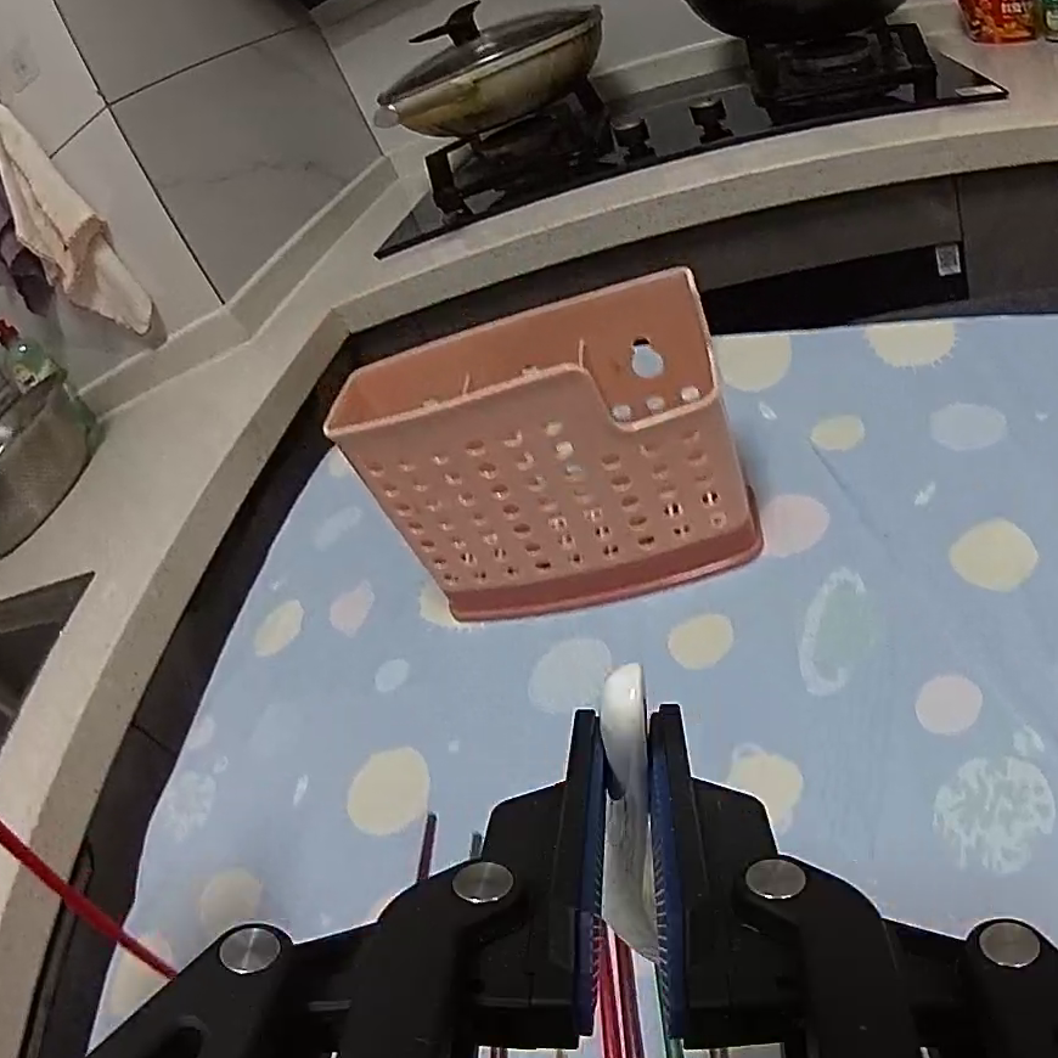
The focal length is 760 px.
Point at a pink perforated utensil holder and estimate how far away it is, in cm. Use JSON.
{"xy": [552, 459], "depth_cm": 34.4}
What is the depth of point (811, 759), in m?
0.309
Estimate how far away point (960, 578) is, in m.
0.345
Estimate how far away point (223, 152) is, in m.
0.780
